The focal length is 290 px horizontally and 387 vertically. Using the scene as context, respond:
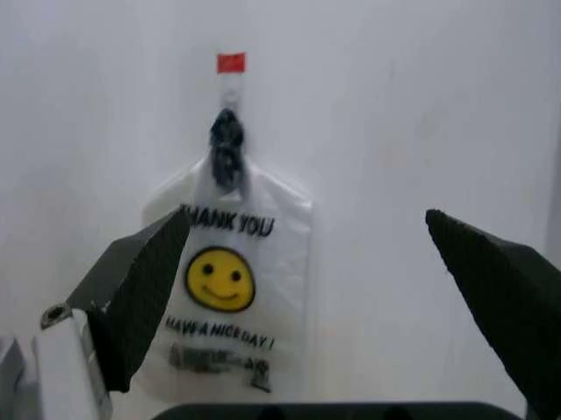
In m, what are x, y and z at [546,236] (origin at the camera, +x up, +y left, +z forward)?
(-0.030, -0.404, 0.433)

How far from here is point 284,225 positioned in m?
0.466

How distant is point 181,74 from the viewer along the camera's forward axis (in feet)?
1.626

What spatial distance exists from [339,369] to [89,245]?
493mm

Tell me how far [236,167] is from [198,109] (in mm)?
107

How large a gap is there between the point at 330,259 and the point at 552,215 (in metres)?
0.336

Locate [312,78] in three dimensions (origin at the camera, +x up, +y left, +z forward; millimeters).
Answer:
(161, -51, 466)

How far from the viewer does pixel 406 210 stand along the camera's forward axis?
456 mm

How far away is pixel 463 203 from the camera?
0.444 meters

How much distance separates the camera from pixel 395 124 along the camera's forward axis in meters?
0.452

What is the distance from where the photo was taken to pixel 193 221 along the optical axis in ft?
1.595

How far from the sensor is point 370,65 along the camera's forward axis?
453mm

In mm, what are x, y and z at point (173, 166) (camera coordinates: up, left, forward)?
(59, 191, 505)

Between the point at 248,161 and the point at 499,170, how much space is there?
39.2cm

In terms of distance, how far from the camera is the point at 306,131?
47.1 centimetres

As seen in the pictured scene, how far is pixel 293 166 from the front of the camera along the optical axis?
0.476 metres

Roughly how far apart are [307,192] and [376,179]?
4.37 inches

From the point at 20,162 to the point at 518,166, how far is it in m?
0.881
